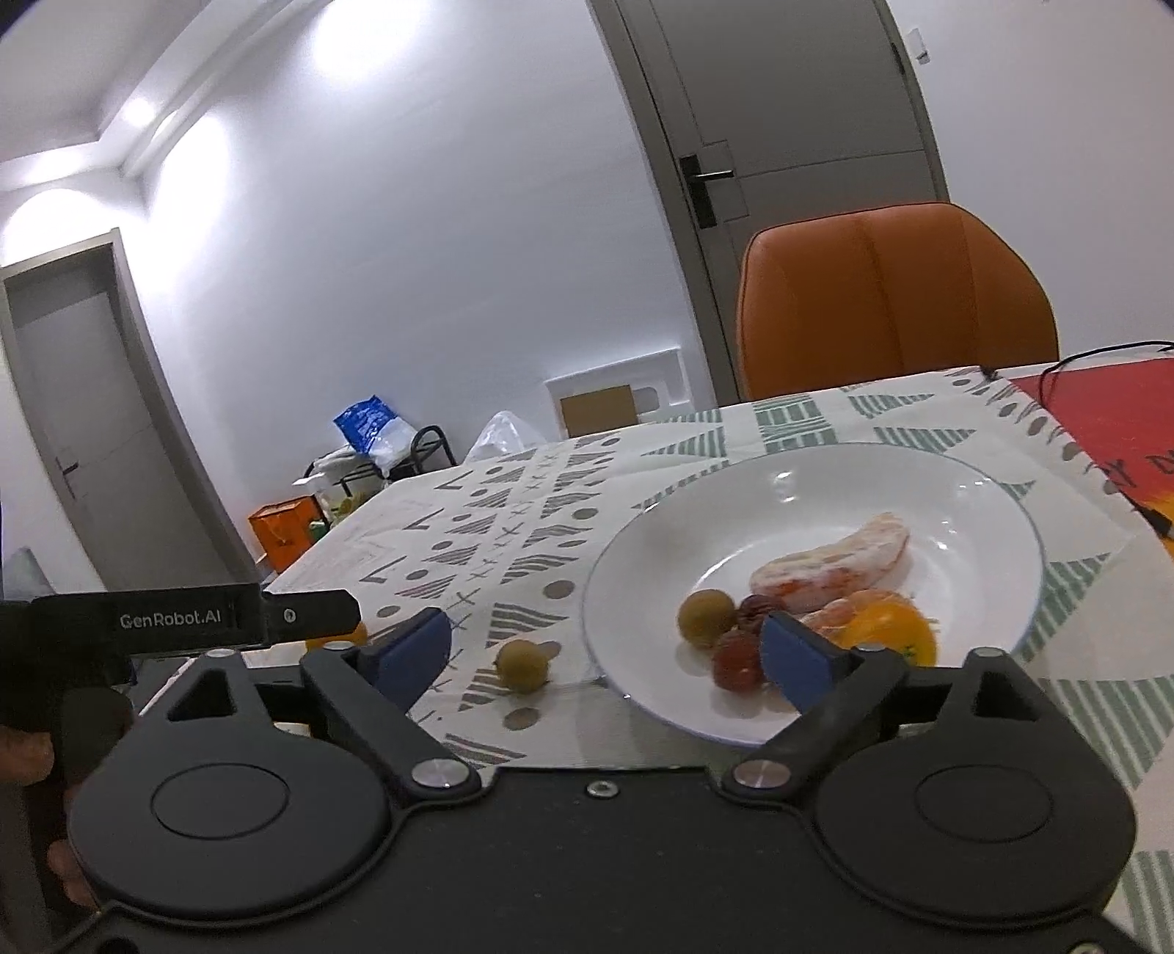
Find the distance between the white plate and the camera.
around 20.8 cm
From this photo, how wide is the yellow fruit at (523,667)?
around 2.8 cm
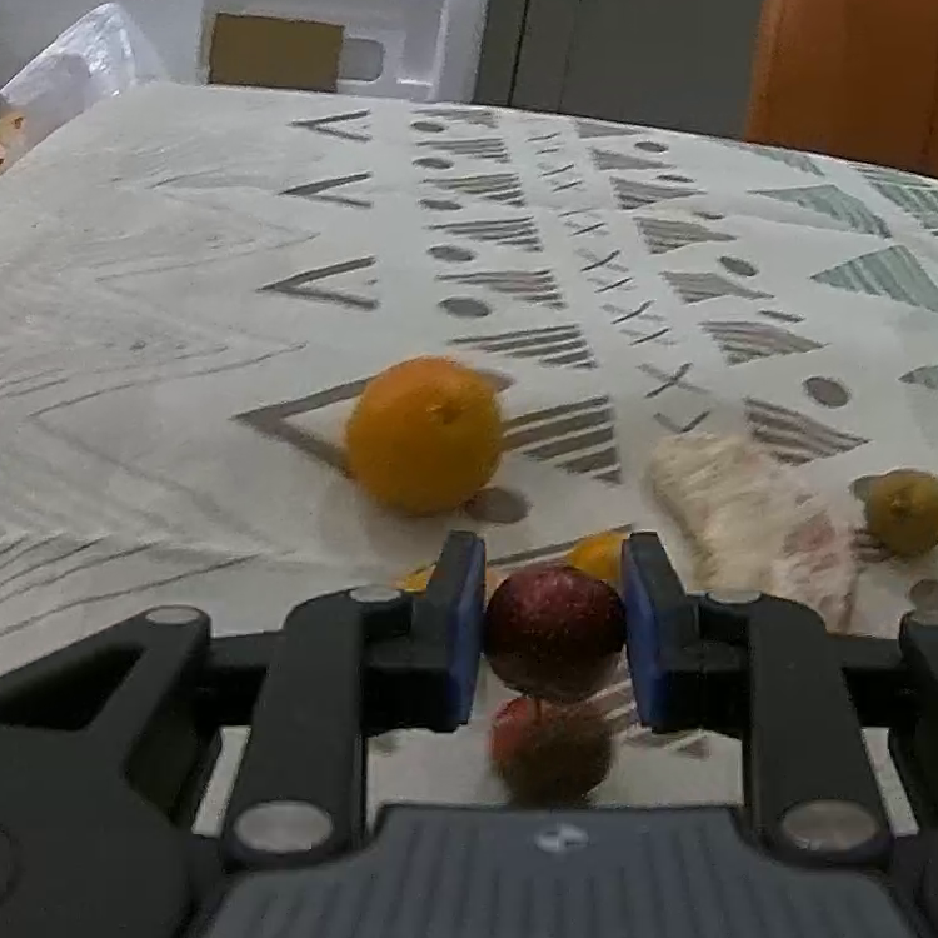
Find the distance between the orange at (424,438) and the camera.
around 23.7 cm
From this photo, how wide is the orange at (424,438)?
around 4.1 cm
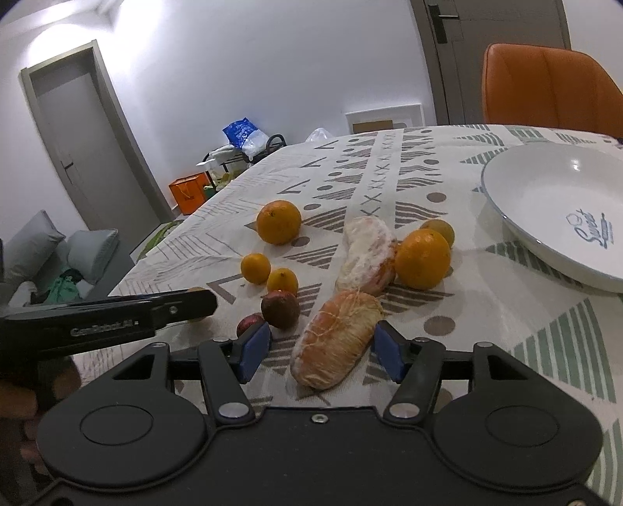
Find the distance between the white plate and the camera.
around 20.4 cm
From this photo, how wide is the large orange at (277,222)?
around 4.3 cm
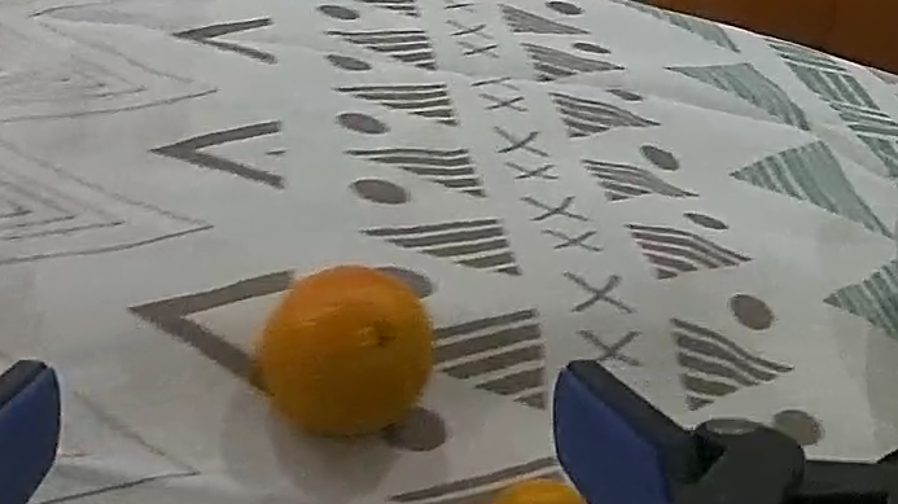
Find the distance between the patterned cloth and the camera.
around 32.1 cm
